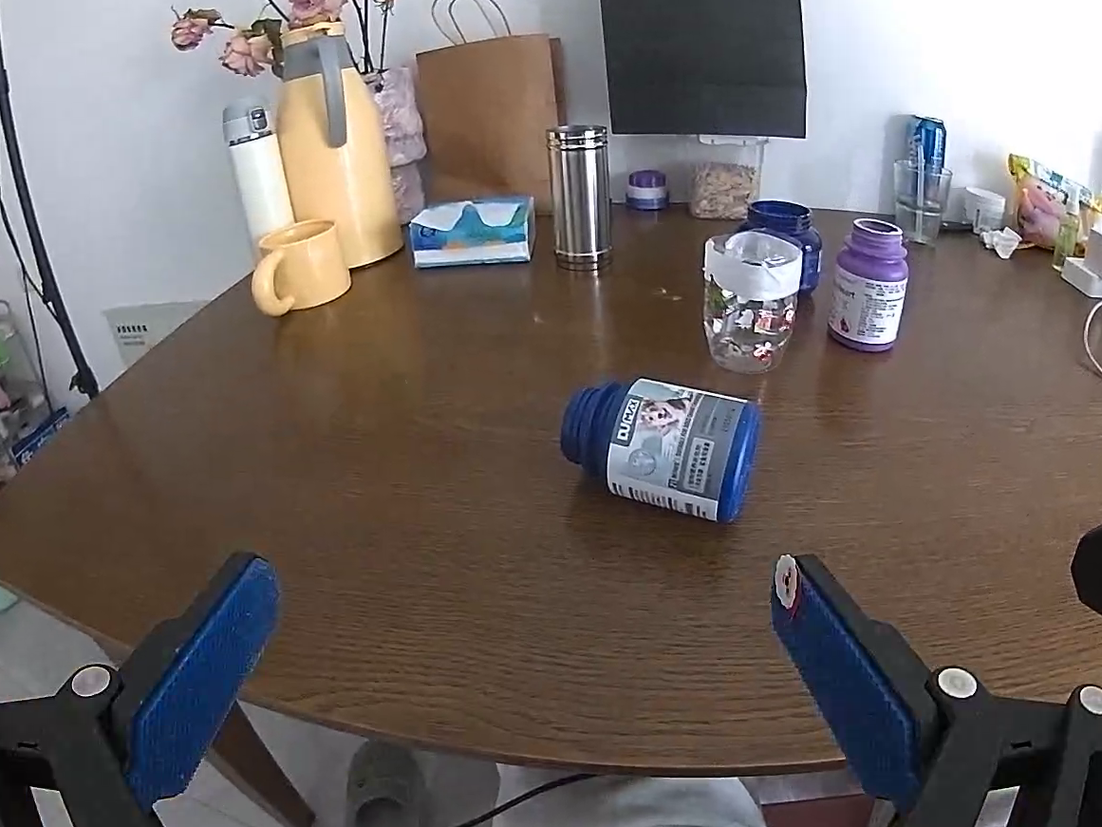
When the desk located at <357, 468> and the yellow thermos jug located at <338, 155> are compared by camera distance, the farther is the yellow thermos jug.
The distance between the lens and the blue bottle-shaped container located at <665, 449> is 27 cm.
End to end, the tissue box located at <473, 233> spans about 14 cm.
